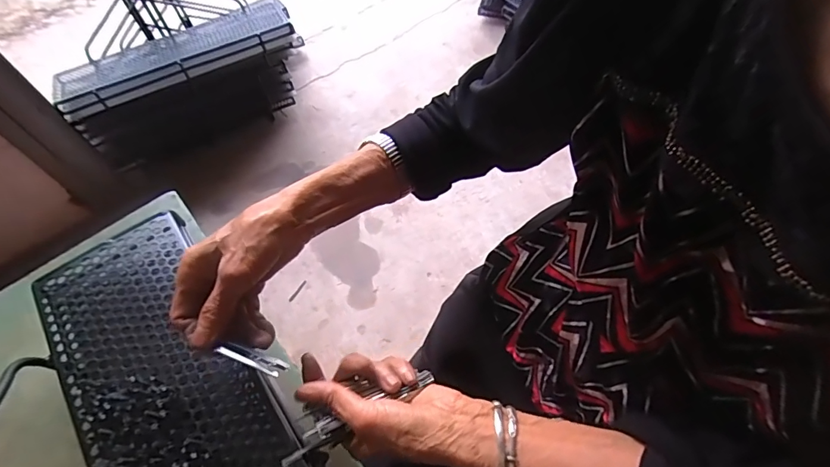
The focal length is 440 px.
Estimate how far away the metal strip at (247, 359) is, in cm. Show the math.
Opposite edges: (224, 344), (286, 371)
Physical span: about 5.1 cm
Span in the image = sqrt((286 - 224)^2 + (371 - 344)^2) = 68 px
Depth = focal length * physical span / span in the image = 440 * 5.1 / 68 = 33.0 cm
